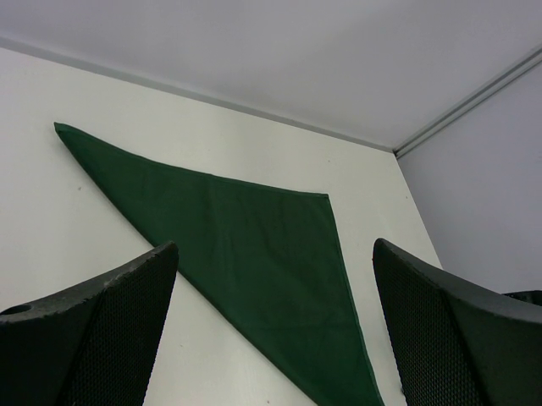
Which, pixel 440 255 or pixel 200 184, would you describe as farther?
pixel 440 255

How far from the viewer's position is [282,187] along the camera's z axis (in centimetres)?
62.2

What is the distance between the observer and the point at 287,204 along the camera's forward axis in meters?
0.605

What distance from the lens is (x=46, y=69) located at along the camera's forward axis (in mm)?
465

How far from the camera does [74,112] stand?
0.459 meters

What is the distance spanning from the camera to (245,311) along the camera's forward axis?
1.509ft

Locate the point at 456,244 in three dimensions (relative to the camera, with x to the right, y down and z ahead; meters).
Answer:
(0.469, 0.105, 0.853)

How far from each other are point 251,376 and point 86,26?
21.09 inches

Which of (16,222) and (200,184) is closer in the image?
(16,222)

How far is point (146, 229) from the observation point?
43.6cm

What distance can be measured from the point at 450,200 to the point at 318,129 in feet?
1.331

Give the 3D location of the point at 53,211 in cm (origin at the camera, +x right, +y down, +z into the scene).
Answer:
(-26.1, 0.8, 38.6)

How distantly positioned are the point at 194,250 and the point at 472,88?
772 millimetres

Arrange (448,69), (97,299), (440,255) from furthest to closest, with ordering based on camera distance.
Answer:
(440,255), (448,69), (97,299)

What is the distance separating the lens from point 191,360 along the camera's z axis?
0.394 meters

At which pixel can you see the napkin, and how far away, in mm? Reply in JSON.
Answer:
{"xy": [246, 245], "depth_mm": 513}

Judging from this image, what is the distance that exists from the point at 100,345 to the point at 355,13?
61.0cm

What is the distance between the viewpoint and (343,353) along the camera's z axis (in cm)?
52.2
